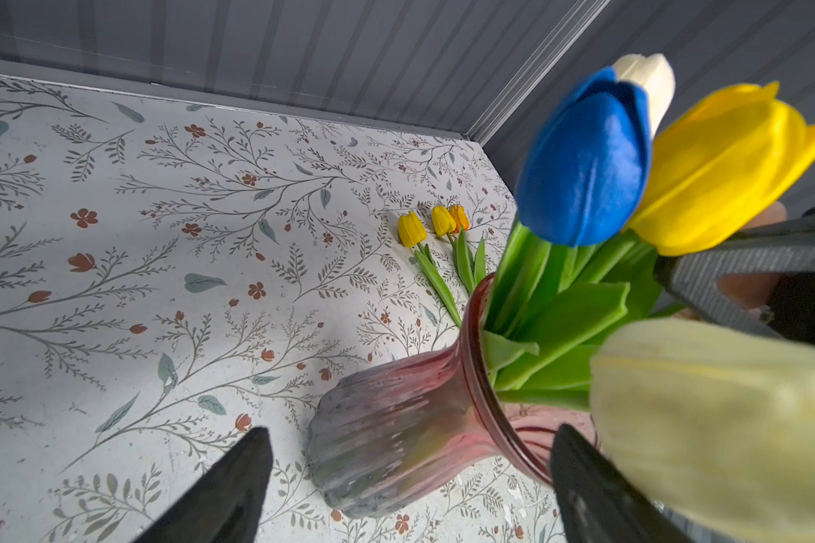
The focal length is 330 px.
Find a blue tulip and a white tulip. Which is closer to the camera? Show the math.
Blue tulip: at (583, 178), depth: about 8.2 cm
White tulip: at (742, 424), depth: about 5.0 cm
Depths: 5.0 < 8.2
Closer: white tulip
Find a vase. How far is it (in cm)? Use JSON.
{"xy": [415, 416], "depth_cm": 19.7}
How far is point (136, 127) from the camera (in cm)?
33.7
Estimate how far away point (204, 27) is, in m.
0.360
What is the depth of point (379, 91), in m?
0.562
